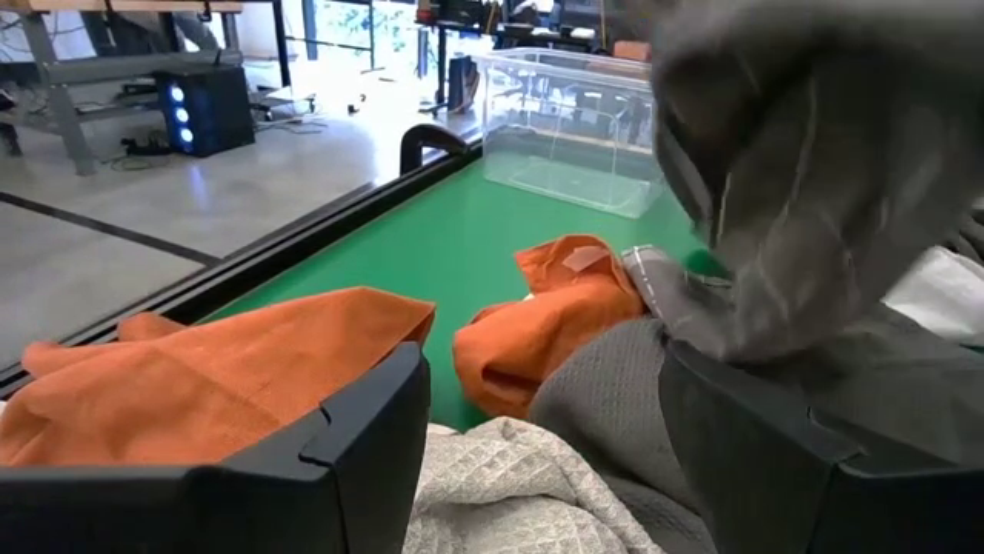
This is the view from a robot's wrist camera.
Input: Before grasping the light grey waffle towel at 508,477, what lateral and vertical alignment move is needed?
[a] left by 0.6 cm / up by 8.8 cm
[b] left by 0.6 cm / down by 8.8 cm
Output: b
Input: How far past the fingertips, in the pointing direction, is the light grey waffle towel at 508,477?
[a] 6.6 cm
[b] 23.1 cm
[c] 3.5 cm
[d] 12.4 cm
Output: a
